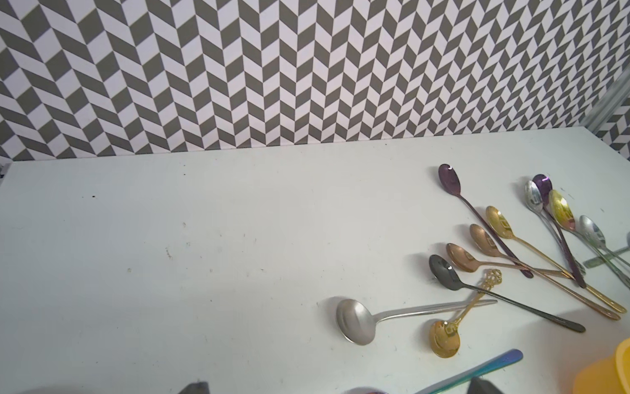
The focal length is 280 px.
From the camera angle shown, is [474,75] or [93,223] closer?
[93,223]

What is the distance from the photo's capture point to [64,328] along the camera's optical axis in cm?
27.4

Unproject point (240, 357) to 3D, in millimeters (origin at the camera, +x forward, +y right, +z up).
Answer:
(268, -74, -151)

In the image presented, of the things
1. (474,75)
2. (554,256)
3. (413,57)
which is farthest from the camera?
(474,75)

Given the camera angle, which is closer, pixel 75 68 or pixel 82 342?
pixel 82 342

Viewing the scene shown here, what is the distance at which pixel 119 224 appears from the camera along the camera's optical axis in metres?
0.369

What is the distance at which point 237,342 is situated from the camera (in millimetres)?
278

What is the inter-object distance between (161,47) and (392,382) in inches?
17.98

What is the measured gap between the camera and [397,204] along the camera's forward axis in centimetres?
44.7

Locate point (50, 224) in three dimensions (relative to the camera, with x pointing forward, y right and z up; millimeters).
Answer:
(358, -330, -35)

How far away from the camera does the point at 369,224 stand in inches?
16.12

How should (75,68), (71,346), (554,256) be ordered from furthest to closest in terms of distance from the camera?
(554,256) > (75,68) > (71,346)

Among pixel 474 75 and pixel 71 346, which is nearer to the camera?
pixel 71 346

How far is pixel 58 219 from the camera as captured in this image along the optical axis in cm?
36.5

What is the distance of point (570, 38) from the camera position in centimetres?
54.0

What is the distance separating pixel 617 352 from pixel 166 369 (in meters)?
0.426

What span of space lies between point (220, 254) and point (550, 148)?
2.359 feet

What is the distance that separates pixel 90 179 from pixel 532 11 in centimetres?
72.8

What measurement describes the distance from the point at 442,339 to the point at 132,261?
1.193ft

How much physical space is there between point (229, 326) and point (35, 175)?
35.8 centimetres

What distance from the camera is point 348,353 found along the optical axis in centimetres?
28.2

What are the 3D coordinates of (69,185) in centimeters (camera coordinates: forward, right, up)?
(40.1, -33.9, 1.2)

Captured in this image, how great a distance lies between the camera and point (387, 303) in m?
0.324
